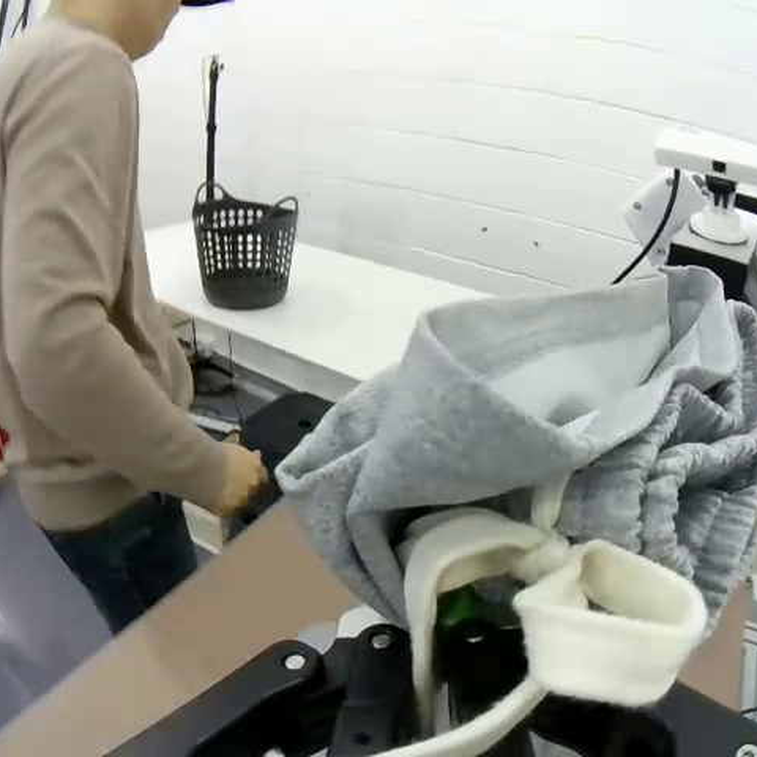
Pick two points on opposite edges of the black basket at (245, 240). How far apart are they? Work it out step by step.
True size ≈ 21.2 cm
Edge pixels: (198, 242), (290, 255)
Size in the image = sqrt((290 - 198)^2 + (255 - 242)^2) = 93 px
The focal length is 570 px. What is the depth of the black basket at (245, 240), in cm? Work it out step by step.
Distance = focal length * true size / size in the image = 570 * 21.2 / 93 = 129.9 cm
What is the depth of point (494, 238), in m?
1.658
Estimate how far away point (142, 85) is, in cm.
213.9
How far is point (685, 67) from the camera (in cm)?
117.7
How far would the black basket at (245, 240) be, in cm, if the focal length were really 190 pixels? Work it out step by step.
Distance = focal length * true size / size in the image = 190 * 21.2 / 93 = 43.3 cm
